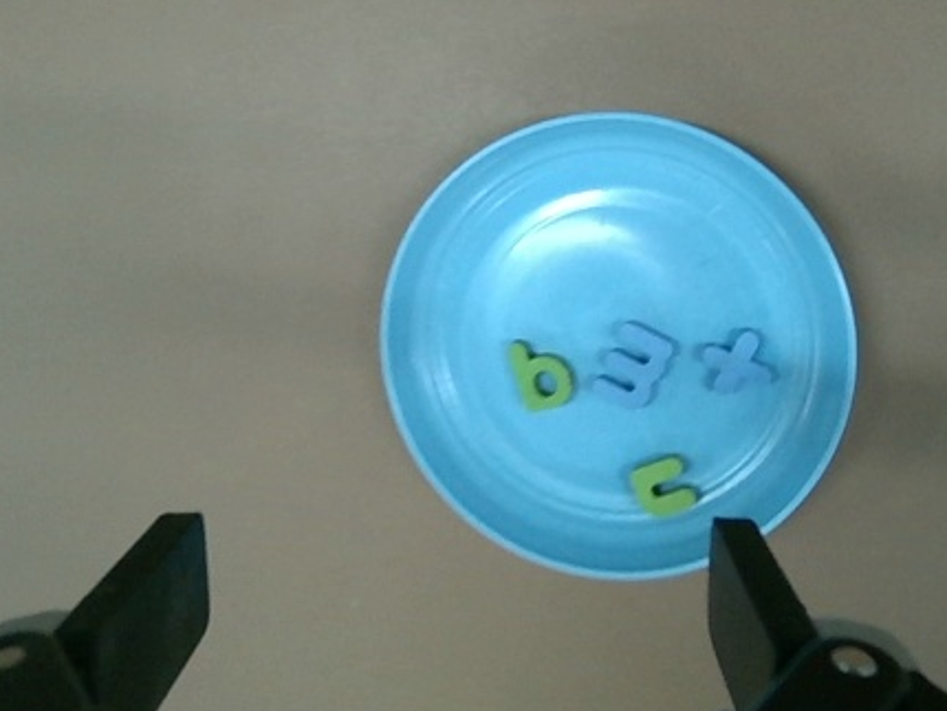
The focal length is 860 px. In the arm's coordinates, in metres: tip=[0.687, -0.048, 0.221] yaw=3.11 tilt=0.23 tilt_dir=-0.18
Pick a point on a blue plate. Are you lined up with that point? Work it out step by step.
Blue plate: pixel (619, 331)
Where the gripper would land: (600, 353)
Gap right in the image ~ 0.010 m
Gap up in the image ~ 0.011 m
Image right, in the arm's axes = (cos(yaw), sin(yaw)) = (cos(3.11), sin(3.11)) = (-1.000, 0.032)
Image up, in the arm's axes = (-sin(yaw), cos(yaw)) = (-0.032, -1.000)
Move = gap right * image right + gap up * image up = 0.010 * (-1.000, 0.032) + 0.011 * (-0.032, -1.000) = (-0.010, -0.011) m
New position = tip + move = (0.687, -0.048) + (-0.010, -0.011) = (0.677, -0.059) m
Distance to move = sqrt((-0.010)**2 + (-0.011)**2) = 0.015 m
Lined up (within 0.02 m)? 0.015 < 0.02, so yes
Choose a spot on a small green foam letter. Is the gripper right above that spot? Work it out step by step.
Small green foam letter: pixel (540, 375)
Where the gripper would land: (600, 353)
Gap right in the image ~ -0.027 m
Gap up in the image ~ -0.010 m
Image right, in the arm's axes = (cos(yaw), sin(yaw)) = (cos(3.11), sin(3.11)) = (-1.000, 0.032)
Image up, in the arm's axes = (-sin(yaw), cos(yaw)) = (-0.032, -1.000)
Move = gap right * image right + gap up * image up = -0.027 * (-1.000, 0.032) + (-0.010) * (-0.032, -1.000) = (0.027, 0.009) m
New position = tip + move = (0.687, -0.048) + (0.027, 0.009) = (0.714, -0.039) m
Distance to move = sqrt(0.027**2 + 0.009**2) = 0.028 m
Lined up (within 0.02 m)? 0.028 >= 0.02, so no
